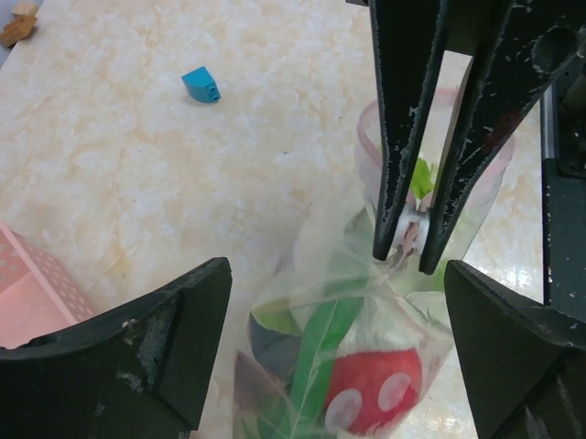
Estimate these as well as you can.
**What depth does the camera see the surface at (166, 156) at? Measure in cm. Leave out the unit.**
48.9

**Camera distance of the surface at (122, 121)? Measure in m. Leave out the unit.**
0.514

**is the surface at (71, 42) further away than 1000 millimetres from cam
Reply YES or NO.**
NO

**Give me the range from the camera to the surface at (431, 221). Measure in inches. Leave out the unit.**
4.6

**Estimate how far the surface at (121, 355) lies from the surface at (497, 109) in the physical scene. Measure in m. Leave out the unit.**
0.098

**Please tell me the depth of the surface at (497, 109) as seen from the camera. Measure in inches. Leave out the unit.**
3.5

